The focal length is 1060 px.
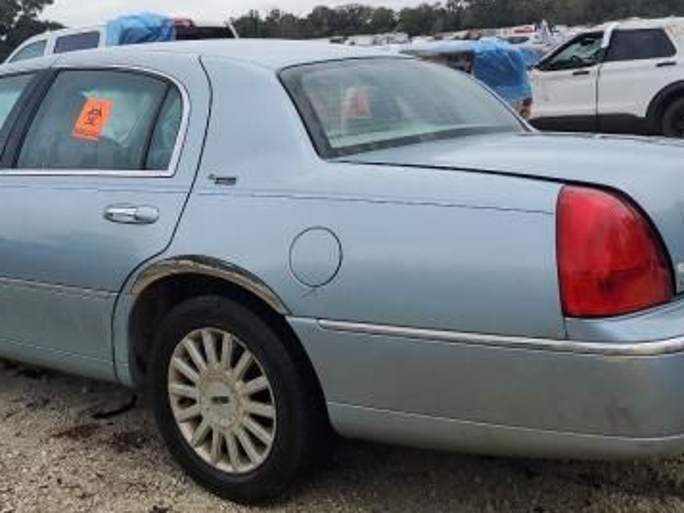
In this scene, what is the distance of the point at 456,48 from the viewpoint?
13.8 meters

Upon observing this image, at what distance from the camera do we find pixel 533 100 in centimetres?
1486

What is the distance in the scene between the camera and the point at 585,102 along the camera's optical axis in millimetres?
14137

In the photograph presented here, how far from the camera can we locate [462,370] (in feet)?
9.69

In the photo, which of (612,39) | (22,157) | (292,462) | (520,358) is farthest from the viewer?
(612,39)

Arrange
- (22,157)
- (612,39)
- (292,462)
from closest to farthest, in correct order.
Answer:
(292,462)
(22,157)
(612,39)

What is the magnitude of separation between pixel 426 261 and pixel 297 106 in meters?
0.86

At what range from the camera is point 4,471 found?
12.8ft

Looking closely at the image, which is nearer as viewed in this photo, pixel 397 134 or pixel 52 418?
pixel 397 134

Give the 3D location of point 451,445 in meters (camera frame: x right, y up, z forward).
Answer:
(0.31, -0.54, 3.09)

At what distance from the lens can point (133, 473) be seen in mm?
3856

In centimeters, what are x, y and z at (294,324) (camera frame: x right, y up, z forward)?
(-15, -21, 321)

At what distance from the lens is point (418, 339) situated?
2993mm

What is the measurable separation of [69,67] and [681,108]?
10.7m

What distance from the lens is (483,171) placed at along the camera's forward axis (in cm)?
311

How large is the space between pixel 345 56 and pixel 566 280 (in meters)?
1.62

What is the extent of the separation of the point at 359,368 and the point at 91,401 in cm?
195

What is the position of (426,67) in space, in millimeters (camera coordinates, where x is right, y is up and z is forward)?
(339, 769, 4390)

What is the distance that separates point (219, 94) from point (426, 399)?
52.2 inches

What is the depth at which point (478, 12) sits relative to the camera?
265ft

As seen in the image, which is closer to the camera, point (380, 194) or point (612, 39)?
point (380, 194)

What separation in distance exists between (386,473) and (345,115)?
1.27 meters

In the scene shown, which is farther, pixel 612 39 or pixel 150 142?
pixel 612 39
